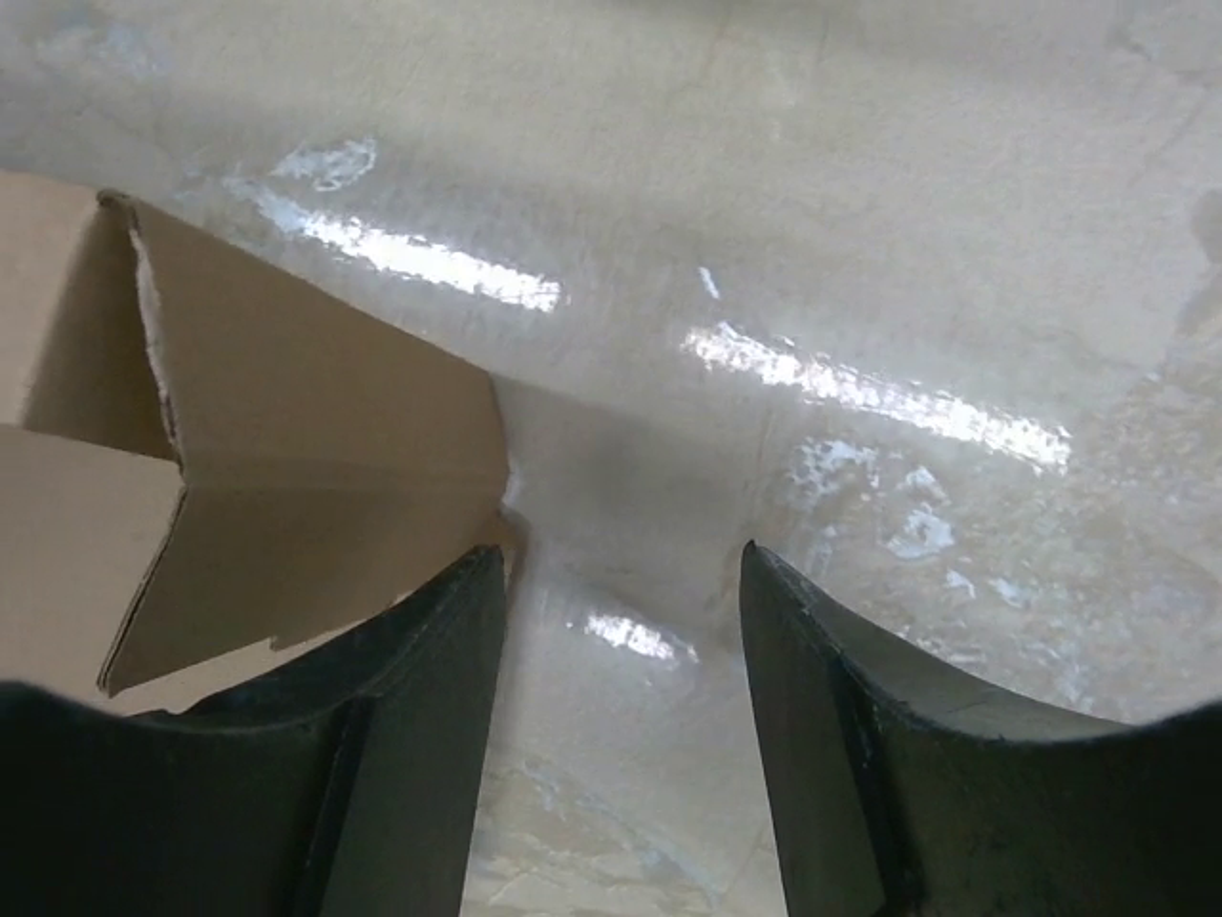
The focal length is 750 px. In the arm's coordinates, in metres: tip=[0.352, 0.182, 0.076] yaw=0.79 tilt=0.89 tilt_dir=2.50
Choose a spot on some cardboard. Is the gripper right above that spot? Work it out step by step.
Cardboard: at (243, 463)
Spot straight below the gripper: (658, 535)
Offset right in the picture ≈ -0.040 m
Offset up in the picture ≈ 0.018 m
Picture right, in the arm's axes = (cos(yaw), sin(yaw)) = (cos(0.79), sin(0.79)) = (0.704, 0.710)
Picture up, in the arm's axes = (-sin(yaw), cos(yaw)) = (-0.710, 0.704)
Move = offset right × picture right + offset up × picture up = -0.040 × (0.704, 0.710) + 0.018 × (-0.710, 0.704) = (-0.041, -0.016) m
Goal = tip + move = (0.352, 0.182) + (-0.041, -0.016) = (0.311, 0.166) m
Length of the move = √((-0.041)² + (-0.016)²) = 0.044 m
Lined up (within 0.02 m)? 0.044 ≥ 0.02, so no
